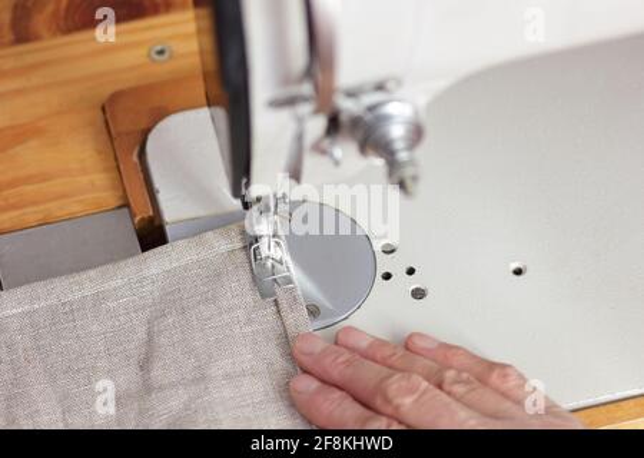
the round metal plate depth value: 61.3 cm
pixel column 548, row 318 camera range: 60.6 cm
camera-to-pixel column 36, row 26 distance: 70.5 cm
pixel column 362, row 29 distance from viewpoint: 48.6 cm
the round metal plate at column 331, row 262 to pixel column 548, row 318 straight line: 10.2 cm
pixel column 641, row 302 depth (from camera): 61.3 cm
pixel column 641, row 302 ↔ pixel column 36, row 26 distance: 34.1 cm
